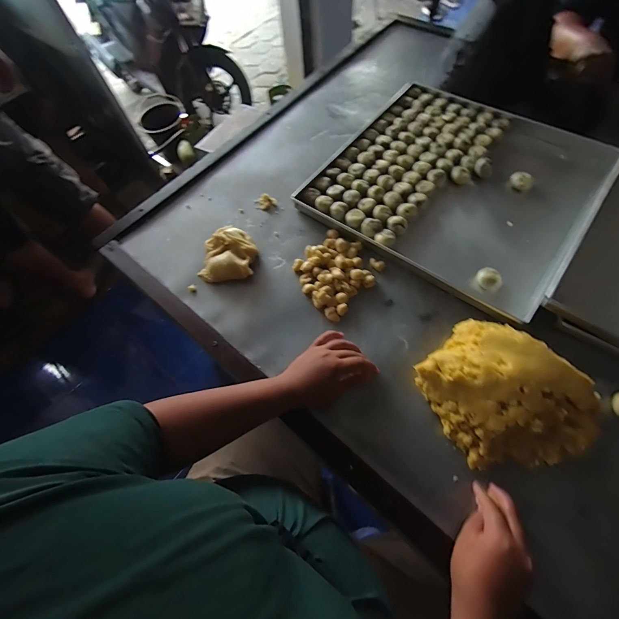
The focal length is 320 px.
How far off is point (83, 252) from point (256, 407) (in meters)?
1.366

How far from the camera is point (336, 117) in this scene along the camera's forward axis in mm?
841

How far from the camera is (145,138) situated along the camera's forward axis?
2.040 m

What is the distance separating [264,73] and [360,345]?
2.579 meters

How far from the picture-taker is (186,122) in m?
1.703

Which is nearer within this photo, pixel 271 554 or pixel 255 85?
pixel 271 554

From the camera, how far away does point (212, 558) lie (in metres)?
0.222

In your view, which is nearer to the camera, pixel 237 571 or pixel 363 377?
pixel 237 571

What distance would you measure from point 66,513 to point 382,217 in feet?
2.060

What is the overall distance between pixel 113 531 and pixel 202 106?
2270 mm

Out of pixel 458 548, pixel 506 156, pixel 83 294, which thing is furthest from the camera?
pixel 83 294

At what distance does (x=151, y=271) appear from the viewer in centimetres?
65.4

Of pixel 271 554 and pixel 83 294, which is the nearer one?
pixel 271 554

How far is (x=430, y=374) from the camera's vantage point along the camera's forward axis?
1.577 ft

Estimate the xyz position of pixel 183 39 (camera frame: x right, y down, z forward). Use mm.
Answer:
(-667, -1427, 1669)

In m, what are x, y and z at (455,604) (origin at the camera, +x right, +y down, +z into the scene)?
(0.161, 0.326, 0.349)

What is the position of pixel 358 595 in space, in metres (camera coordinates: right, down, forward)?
(0.053, 0.304, 0.336)

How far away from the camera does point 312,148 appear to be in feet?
2.558

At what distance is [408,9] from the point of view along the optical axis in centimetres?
199.5

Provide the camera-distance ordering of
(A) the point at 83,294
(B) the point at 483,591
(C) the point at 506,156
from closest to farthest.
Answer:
(B) the point at 483,591 → (C) the point at 506,156 → (A) the point at 83,294

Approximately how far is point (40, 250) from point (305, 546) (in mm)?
1575

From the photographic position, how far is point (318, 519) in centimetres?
39.1

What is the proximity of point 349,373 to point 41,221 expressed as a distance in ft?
4.632
